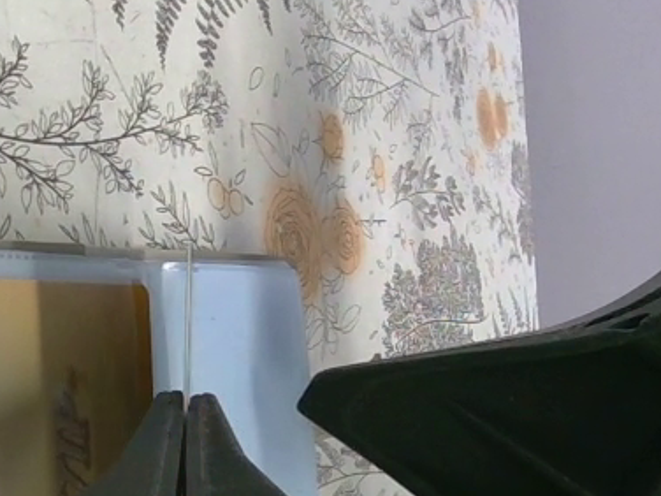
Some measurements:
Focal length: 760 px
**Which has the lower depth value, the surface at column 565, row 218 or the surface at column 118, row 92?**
the surface at column 118, row 92

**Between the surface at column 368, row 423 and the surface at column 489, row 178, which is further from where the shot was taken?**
the surface at column 489, row 178

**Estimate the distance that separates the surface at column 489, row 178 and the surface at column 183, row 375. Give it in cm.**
35.6 cm

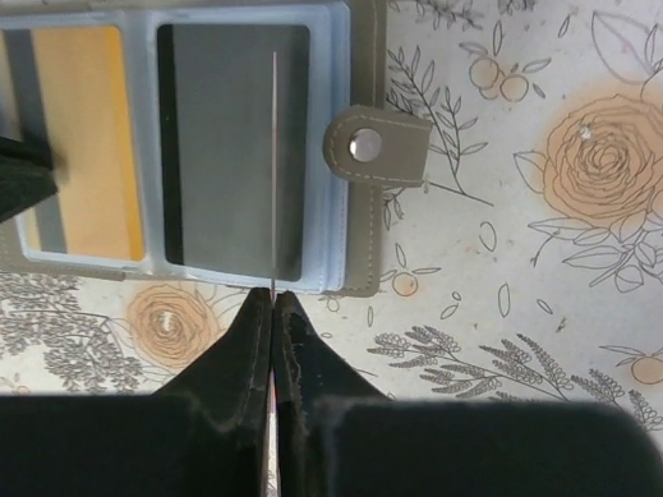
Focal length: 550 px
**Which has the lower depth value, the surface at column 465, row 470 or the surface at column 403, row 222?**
the surface at column 465, row 470

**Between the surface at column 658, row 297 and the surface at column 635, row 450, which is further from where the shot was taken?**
the surface at column 658, row 297

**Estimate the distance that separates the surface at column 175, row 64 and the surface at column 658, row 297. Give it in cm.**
17.9 cm

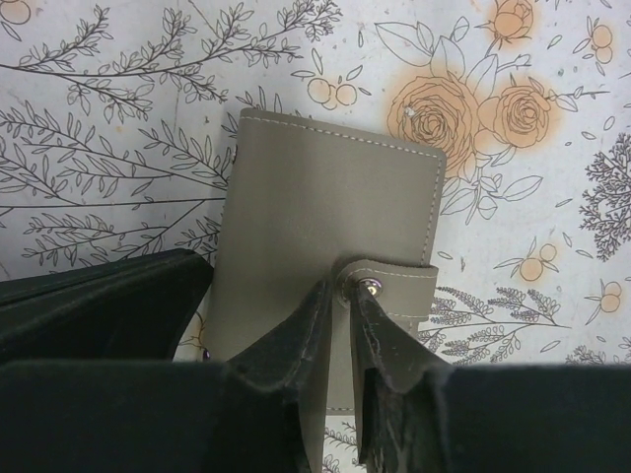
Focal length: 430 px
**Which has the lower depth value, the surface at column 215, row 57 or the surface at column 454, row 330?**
the surface at column 215, row 57

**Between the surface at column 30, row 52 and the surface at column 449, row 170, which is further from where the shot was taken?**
the surface at column 449, row 170

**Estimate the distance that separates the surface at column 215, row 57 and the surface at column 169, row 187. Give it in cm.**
4.9 cm

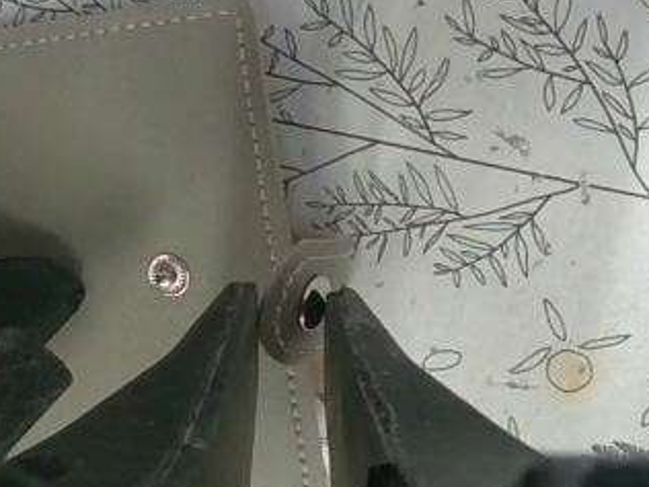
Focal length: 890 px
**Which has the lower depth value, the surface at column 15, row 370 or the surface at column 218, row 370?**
the surface at column 218, row 370

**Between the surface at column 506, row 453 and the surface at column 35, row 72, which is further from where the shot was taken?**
the surface at column 35, row 72

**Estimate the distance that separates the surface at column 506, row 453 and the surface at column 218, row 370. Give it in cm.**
3.7 cm

